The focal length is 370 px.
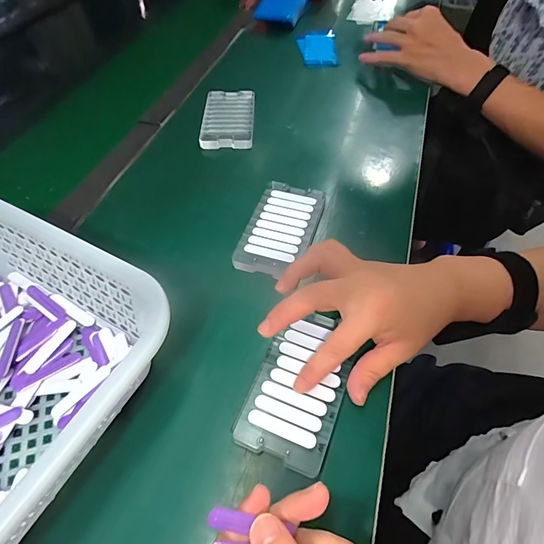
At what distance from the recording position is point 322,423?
267mm

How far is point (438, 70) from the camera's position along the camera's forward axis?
515 mm

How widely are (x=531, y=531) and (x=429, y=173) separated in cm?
56.7

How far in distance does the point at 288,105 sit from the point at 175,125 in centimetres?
15.9

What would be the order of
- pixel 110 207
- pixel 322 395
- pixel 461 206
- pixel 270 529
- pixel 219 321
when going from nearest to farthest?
1. pixel 270 529
2. pixel 322 395
3. pixel 219 321
4. pixel 110 207
5. pixel 461 206

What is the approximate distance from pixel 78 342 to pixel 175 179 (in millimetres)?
224

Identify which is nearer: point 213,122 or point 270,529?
point 270,529

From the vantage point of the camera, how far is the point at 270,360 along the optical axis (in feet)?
0.975

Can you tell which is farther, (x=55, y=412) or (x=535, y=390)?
(x=535, y=390)

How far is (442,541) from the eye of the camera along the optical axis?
280 millimetres

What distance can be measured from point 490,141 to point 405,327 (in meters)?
0.436

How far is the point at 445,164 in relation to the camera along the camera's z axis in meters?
0.618

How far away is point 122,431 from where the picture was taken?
27.7 cm

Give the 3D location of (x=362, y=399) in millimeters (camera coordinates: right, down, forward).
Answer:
(67, 94, 274)

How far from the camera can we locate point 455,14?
105.3cm

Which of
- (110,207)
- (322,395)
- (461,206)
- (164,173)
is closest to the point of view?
(322,395)

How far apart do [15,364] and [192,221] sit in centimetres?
20.9

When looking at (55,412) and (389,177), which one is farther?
(389,177)

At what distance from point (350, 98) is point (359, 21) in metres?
0.287

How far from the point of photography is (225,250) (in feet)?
1.273

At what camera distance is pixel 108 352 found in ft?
0.999

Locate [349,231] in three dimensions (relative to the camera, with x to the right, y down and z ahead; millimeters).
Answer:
(81, -43, 392)

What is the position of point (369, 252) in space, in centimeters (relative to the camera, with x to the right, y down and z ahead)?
(10.0, -2.0, 38.3)
